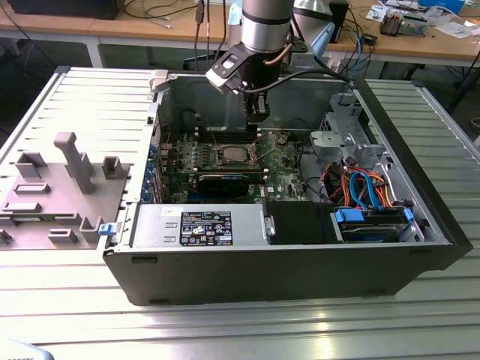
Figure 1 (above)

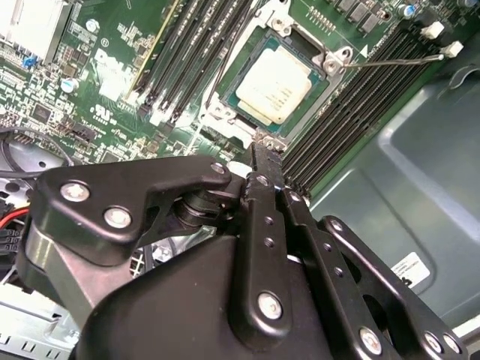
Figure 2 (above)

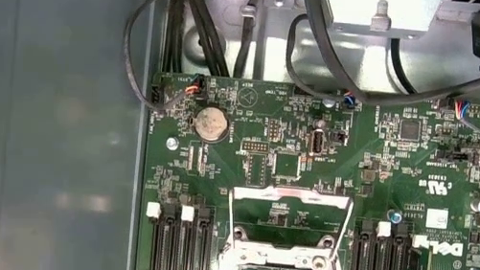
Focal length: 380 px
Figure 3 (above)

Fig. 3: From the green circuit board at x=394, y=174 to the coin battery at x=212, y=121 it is 4.6 inches.
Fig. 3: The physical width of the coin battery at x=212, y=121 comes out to 0.9 inches.
